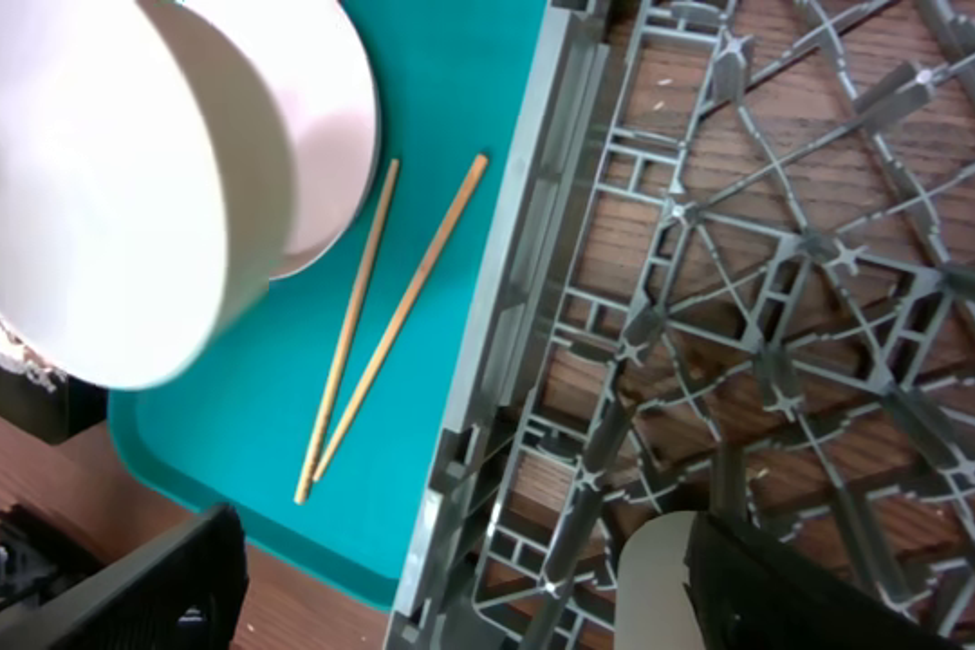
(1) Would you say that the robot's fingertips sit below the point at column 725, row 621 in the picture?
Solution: no
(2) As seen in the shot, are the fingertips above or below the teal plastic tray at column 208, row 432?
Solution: below
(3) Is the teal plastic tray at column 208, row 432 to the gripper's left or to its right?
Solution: left
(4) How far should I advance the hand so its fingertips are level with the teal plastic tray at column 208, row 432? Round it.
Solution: ~12 in
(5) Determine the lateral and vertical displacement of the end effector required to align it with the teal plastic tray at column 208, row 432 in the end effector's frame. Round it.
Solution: left by 8 in and down by 7 in
